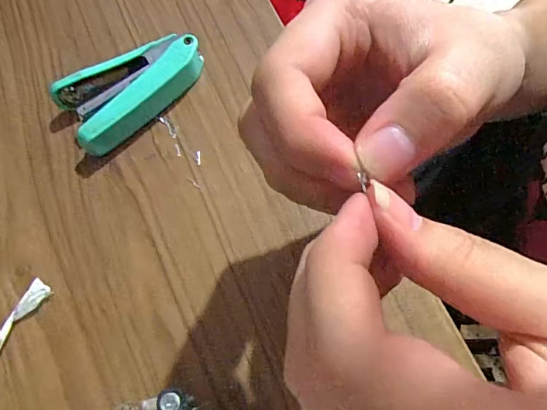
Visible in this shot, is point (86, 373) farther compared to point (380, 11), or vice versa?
point (86, 373)

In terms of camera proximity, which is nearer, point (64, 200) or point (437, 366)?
point (437, 366)

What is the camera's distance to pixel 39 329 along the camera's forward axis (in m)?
0.23

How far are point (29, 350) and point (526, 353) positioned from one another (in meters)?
0.23

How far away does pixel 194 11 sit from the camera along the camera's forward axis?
302mm

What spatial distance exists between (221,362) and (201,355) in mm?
12

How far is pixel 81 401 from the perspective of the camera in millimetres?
218

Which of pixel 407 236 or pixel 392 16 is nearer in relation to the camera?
pixel 407 236

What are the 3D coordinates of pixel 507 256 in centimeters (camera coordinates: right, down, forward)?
(5.5, 1.2, 10.1)

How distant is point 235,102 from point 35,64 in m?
0.14

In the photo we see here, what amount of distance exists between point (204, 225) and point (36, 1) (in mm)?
214

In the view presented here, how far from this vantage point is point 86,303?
236 millimetres

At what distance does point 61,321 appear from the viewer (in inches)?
9.15

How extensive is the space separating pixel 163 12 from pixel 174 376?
238mm

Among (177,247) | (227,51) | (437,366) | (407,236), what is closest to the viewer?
(437,366)

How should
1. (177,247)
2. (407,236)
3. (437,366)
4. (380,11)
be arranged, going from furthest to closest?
(177,247), (380,11), (407,236), (437,366)

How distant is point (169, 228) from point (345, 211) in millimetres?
168

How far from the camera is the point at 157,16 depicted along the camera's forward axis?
0.30 m

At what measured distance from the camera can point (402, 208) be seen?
0.10 m

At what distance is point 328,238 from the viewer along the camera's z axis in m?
0.10

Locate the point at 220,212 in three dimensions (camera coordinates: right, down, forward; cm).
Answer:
(-3.1, 0.5, 24.8)

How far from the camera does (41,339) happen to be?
0.755 ft

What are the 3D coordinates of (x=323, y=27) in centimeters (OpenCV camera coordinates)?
(1.5, -5.2, 12.8)
